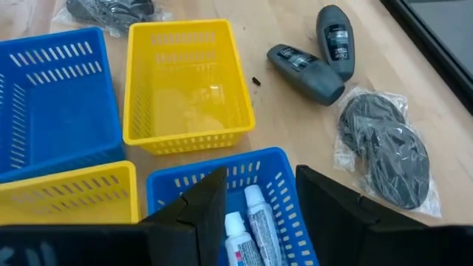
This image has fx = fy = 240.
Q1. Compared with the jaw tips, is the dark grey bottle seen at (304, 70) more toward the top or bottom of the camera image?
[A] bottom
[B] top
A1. B

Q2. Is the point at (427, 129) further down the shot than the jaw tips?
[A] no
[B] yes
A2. A

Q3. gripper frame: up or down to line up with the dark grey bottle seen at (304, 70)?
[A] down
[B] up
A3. B

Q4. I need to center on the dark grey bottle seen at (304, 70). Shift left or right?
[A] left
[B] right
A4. B

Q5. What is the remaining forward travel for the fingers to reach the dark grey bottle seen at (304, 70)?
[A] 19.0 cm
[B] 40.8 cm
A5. A

